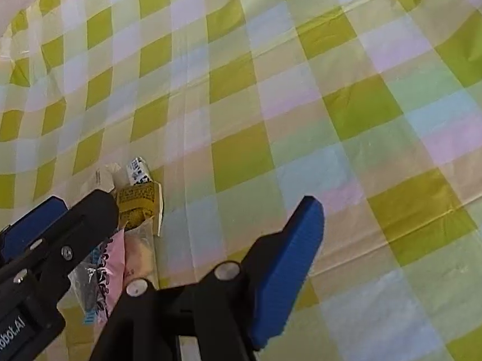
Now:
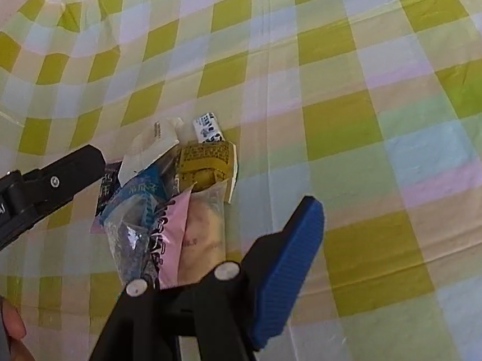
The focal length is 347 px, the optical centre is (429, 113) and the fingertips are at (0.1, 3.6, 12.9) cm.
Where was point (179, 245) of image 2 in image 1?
[121, 276]
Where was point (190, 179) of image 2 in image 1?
[125, 218]
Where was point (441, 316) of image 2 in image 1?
[325, 325]
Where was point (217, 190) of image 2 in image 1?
[146, 226]
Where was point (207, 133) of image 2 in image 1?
[136, 176]
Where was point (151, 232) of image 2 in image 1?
[97, 267]
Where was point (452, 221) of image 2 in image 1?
[332, 239]
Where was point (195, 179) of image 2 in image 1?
[128, 218]
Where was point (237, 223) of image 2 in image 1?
[165, 253]
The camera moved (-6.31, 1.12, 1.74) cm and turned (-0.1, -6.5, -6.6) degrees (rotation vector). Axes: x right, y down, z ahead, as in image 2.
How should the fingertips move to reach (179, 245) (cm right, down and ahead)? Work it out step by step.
Same point in image 1: (121, 276)
Lens distortion: too large to triangulate
Estimated depth ≈ 15.5 cm
Right of the camera ≈ -14.9 cm
Down from the camera ≈ 7.9 cm
Offset = (right, down, depth) - fingertips = (-14.9, 7.9, 15.5) - (0.1, 3.6, 12.9) = (-15.0, 4.3, 2.6) cm
Would the fingertips close on that exact spot? no
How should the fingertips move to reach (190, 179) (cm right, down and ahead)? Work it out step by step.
Same point in image 1: (125, 218)
Lens distortion: too large to triangulate
Estimated depth ≈ 20.0 cm
Right of the camera ≈ -17.0 cm
Down from the camera ≈ 4.7 cm
Offset = (right, down, depth) - fingertips = (-17.0, 4.7, 20.0) - (0.1, 3.6, 12.9) = (-17.1, 1.1, 7.1) cm
Would the fingertips close on that exact spot? no
